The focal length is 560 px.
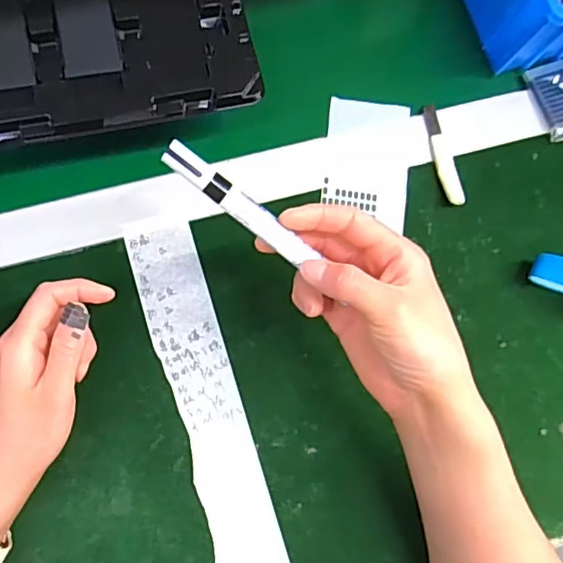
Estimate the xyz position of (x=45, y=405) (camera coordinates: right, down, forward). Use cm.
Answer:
(-14.3, 7.5, 31.7)

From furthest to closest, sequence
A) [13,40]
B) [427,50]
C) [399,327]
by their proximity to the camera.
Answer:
[427,50] → [13,40] → [399,327]

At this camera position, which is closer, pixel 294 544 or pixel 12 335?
pixel 12 335

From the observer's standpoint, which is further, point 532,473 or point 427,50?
point 427,50

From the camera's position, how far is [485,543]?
348mm

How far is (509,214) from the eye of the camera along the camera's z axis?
1.571 ft

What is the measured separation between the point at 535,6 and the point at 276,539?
421 mm

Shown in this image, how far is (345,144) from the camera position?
1.540 feet

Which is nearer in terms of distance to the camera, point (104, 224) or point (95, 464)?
point (95, 464)

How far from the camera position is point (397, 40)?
567mm

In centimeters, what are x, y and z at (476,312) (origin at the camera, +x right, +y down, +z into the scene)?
(14.4, 2.5, 45.7)

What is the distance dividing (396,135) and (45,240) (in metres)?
0.29

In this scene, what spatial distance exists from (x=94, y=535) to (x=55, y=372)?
0.13 metres

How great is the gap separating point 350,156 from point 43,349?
0.28 m

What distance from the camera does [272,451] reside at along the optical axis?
1.316ft

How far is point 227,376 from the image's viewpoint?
408mm

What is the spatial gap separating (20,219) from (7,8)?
5.63 inches

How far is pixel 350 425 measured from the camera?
0.42 m

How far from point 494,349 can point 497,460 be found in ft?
0.41

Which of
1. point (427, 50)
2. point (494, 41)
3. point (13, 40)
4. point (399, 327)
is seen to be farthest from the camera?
point (427, 50)

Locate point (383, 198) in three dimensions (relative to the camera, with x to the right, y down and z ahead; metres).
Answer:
(0.075, -0.063, 0.461)

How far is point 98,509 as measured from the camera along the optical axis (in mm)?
368

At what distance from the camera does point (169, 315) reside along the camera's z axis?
1.345 ft
